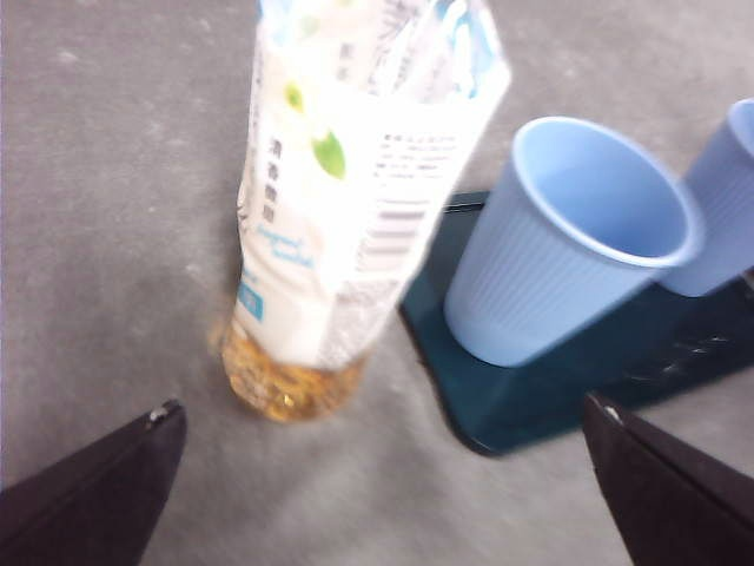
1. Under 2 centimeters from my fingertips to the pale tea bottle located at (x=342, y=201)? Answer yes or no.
No
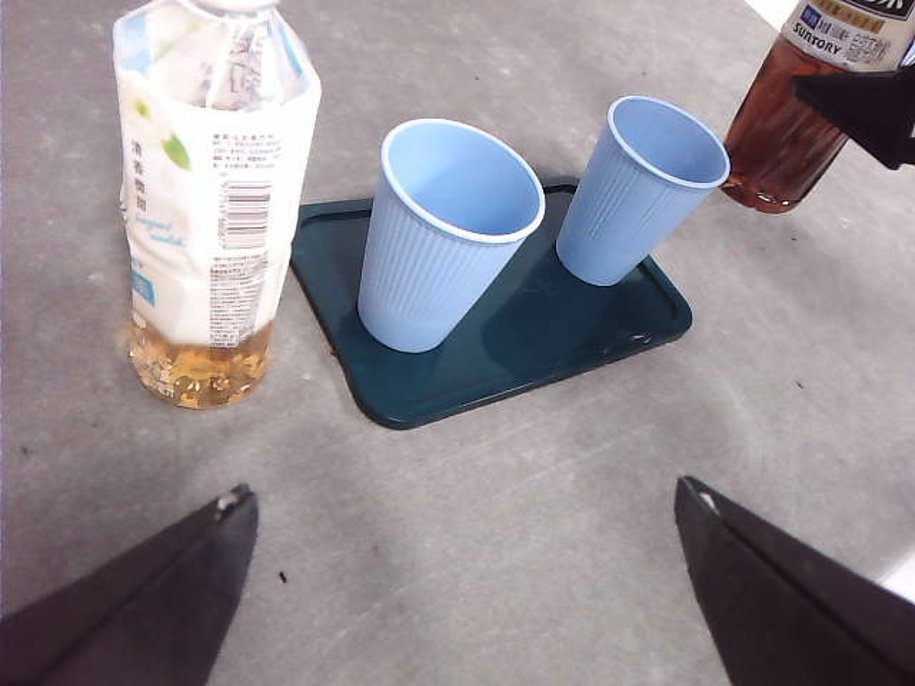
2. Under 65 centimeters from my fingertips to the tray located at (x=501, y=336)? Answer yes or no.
Yes
